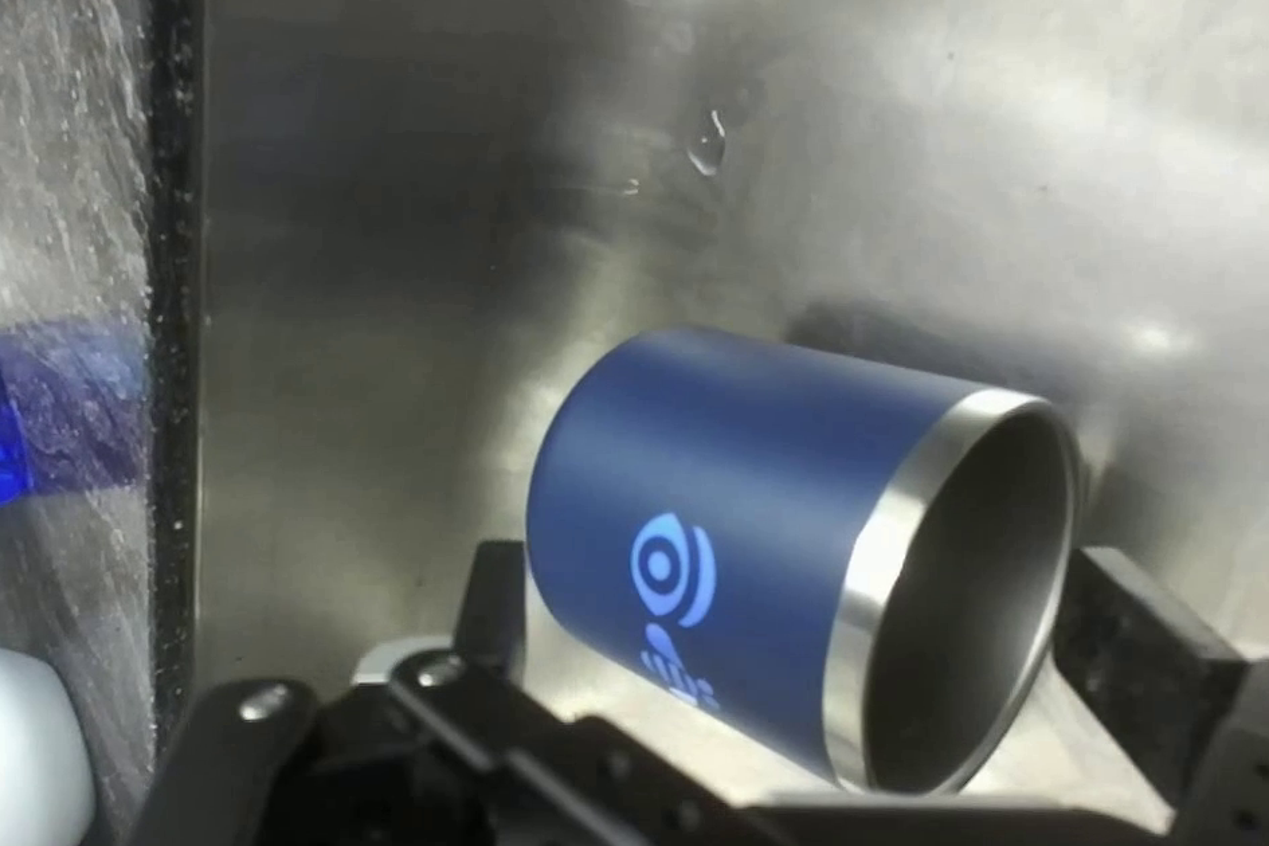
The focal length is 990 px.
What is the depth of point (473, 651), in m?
0.12
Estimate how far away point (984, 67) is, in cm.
23.8
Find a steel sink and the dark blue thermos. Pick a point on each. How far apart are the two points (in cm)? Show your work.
Steel sink: pixel (361, 239), depth ≈ 29.9 cm
Dark blue thermos: pixel (727, 520), depth ≈ 21.9 cm
Difference across the image ≈ 13.0 cm
Depth difference = 29.9 - 21.9 = 8.0 cm
Total distance = √(difference across the image² + depth difference²) = √(13.0² + 8.0²) = 15.3 cm
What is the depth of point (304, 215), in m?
0.28
